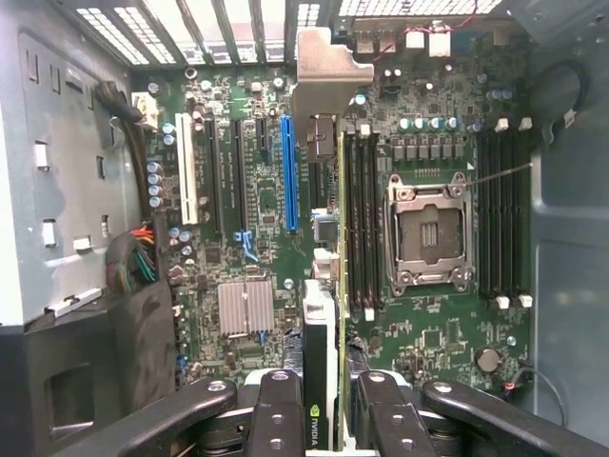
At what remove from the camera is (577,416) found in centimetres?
28.3

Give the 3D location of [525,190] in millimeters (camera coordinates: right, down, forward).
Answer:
(192, -36, 322)

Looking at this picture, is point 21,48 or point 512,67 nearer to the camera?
point 21,48

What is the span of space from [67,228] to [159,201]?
9.9 cm

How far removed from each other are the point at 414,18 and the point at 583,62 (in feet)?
0.40

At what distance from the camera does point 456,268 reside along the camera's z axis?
318 millimetres

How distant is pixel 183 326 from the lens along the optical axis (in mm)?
313

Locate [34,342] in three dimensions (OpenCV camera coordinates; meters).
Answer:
(-0.119, 0.048, 0.164)

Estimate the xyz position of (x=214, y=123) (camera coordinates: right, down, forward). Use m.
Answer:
(-0.071, -0.087, 0.298)

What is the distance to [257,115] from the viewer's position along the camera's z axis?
0.30 m

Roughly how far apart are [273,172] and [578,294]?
0.824ft

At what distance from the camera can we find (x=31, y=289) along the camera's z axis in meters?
0.17

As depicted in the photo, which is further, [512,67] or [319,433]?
[512,67]

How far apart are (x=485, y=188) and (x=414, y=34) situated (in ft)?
0.45

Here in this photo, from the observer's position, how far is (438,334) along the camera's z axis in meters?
0.33

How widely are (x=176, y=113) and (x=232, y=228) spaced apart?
99 millimetres

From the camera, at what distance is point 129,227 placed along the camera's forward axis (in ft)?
0.92

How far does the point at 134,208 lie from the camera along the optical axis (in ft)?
0.96

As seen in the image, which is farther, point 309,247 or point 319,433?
point 309,247

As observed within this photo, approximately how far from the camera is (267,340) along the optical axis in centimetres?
31.8

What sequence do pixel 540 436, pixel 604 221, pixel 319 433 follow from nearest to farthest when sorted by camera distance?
pixel 540 436, pixel 319 433, pixel 604 221

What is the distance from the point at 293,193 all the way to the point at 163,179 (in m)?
0.11

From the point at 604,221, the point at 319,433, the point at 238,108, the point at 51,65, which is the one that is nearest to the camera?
the point at 319,433
